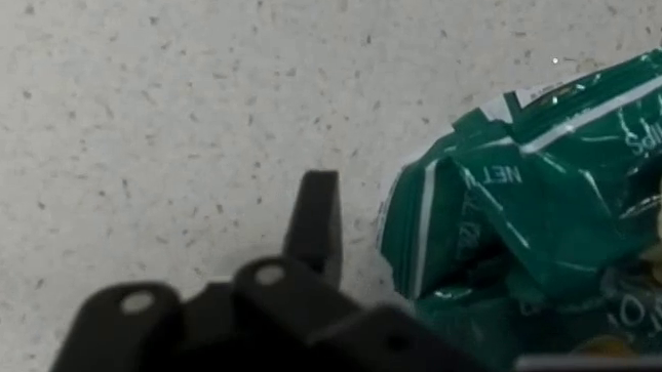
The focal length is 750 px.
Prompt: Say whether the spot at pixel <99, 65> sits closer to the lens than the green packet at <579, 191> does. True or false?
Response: False.

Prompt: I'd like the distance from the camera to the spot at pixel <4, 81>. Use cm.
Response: 22.2 centimetres.

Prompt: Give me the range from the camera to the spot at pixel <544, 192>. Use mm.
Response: Somewhere near 164 millimetres.

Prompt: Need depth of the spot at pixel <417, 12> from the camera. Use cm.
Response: That's 21.6 centimetres.

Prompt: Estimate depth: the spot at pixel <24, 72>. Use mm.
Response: It's 221 millimetres away.

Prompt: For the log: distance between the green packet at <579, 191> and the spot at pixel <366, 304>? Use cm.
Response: approx 9.1 centimetres

